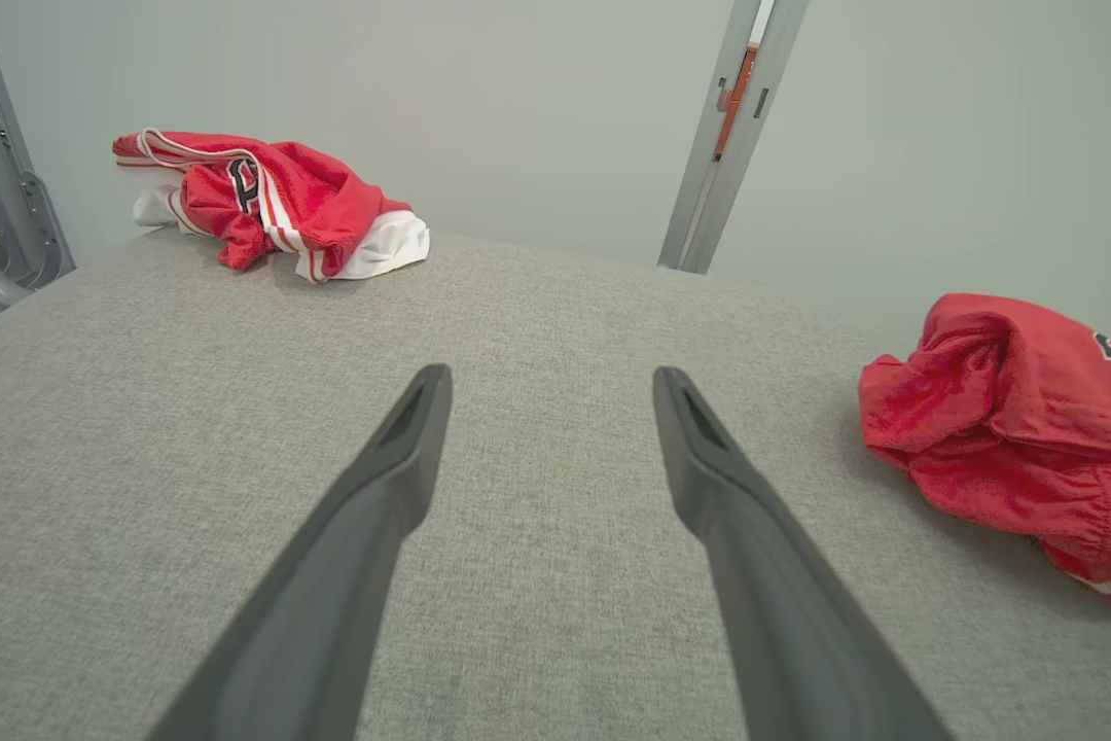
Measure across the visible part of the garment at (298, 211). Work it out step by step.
Real size ≈ 20.2 cm
Edges: (156, 188), (428, 232)
Apparent size = √((428 − 156)² + (232 − 188)²) = 276 px
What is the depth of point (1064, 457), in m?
0.20
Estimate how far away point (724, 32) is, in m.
0.59
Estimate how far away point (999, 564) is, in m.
0.22
